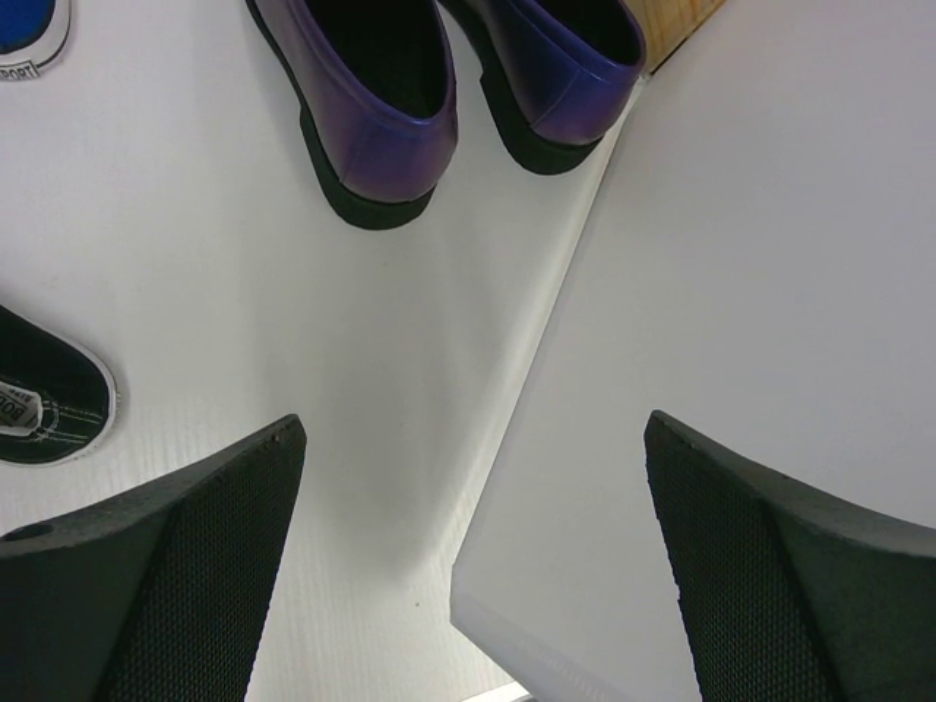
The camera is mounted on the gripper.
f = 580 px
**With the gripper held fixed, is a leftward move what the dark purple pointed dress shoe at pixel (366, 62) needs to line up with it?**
no

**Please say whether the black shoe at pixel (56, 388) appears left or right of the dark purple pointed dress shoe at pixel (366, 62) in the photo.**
left

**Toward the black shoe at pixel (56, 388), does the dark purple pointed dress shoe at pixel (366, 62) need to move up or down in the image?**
down

